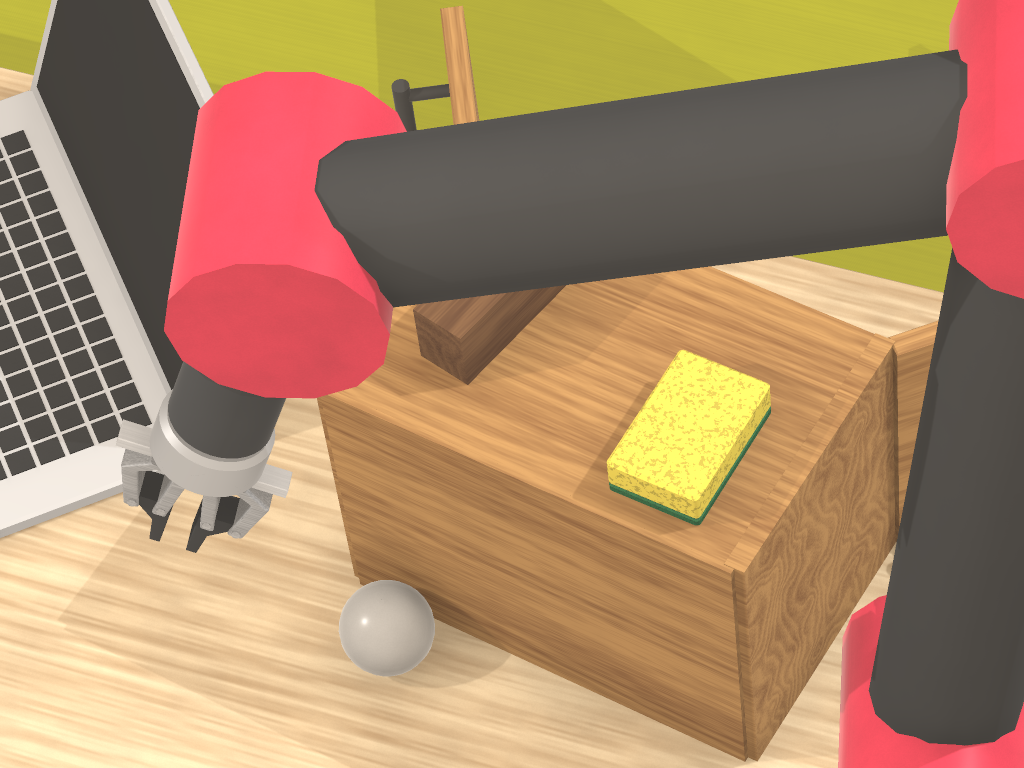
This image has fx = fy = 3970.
Operator: At what distance from the camera does point (147, 318) appear in m?
Robot: It's about 2.49 meters away.
Operator: Looking at this photo, is the ball located at (386, 628) or point (177, 439) farther from where the picture was taken?
Robot: Probably the ball located at (386, 628).
Operator: Find the depth of the sponge located at (689, 437). Measure in m.
Robot: 2.16 meters from the camera.
Operator: Tell me how far into the scene point (277, 30) sits, measured from the camera. Measure in m.
Robot: Its depth is about 2.86 meters.
